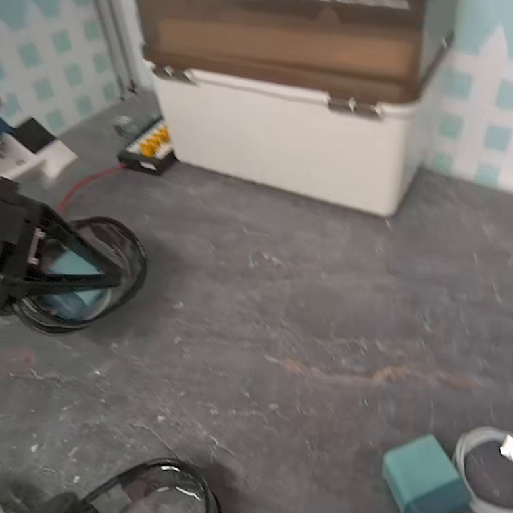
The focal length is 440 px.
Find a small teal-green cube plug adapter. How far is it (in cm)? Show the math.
Location: (427, 487)
Opposite edges: (394, 499), (455, 468)
Apparent size = sqrt((455 - 394)^2 + (499 - 468)^2) = 68 px
Physical size: about 4.5 cm
Distance from the camera = focal length * physical size / apparent size = 440 * 4.5 / 68 = 29.1 cm
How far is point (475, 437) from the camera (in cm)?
33.1
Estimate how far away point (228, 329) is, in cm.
41.1
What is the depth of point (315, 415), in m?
0.351
